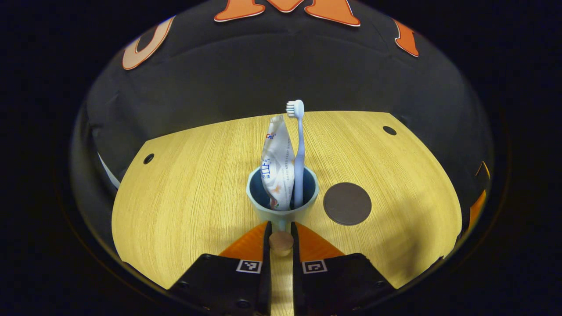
depth to the coaster at pixel (347, 204)	218 millimeters
depth to point (305, 212)	140 millimeters
depth to point (213, 95)	335 millimeters
depth to point (169, 168)	298 millimeters
depth to the cup at pixel (282, 217)	130 millimeters
depth to point (189, 195)	241 millimeters
farther item, point (335, 160) vs point (222, 99)	point (222, 99)
